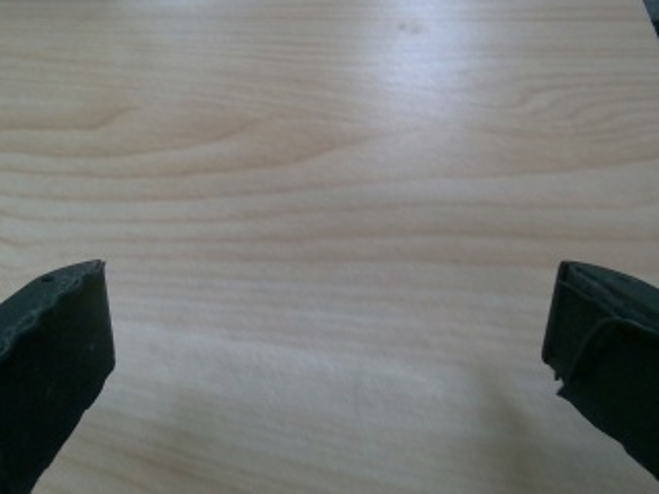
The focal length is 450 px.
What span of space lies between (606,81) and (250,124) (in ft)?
0.433

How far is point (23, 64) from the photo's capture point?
185 millimetres

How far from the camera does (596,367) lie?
7.8 cm

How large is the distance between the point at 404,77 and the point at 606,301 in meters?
0.126

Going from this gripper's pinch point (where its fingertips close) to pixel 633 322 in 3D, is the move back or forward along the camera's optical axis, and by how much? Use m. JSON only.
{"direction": "back", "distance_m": 0.042}

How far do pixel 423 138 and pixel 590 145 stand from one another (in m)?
0.054

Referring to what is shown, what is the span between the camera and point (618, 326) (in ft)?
0.240

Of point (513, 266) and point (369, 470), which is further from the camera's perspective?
point (513, 266)

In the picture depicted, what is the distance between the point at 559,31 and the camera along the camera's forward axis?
0.190 meters

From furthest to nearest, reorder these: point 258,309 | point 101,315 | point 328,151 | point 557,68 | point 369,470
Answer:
point 557,68, point 328,151, point 258,309, point 369,470, point 101,315

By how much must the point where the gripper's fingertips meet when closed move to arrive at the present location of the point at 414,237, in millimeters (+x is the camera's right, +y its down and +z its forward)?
(26, -9, 23)

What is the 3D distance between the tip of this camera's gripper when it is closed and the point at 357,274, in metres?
0.018

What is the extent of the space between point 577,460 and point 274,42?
178 mm

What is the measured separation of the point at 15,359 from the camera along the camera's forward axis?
5.7 centimetres

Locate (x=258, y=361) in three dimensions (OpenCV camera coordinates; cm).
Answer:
(-1.9, 3.0, 11.5)

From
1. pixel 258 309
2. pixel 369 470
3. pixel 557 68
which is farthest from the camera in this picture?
pixel 557 68

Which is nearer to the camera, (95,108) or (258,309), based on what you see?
(258,309)

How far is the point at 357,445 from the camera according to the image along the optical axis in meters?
0.105

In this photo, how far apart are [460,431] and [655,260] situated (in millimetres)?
76

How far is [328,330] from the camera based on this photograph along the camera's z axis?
12.0 cm

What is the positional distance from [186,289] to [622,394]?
102 millimetres

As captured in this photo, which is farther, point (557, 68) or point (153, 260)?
point (557, 68)

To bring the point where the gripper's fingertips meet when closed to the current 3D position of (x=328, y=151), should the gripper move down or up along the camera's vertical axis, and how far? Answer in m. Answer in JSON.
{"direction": "up", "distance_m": 0.039}

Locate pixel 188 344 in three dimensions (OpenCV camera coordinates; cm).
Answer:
(-3.8, 2.6, 11.7)

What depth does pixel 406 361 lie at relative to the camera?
11.6 cm

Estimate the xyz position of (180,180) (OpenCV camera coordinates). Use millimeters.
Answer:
(-51, -23, 148)

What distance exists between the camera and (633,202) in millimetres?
143
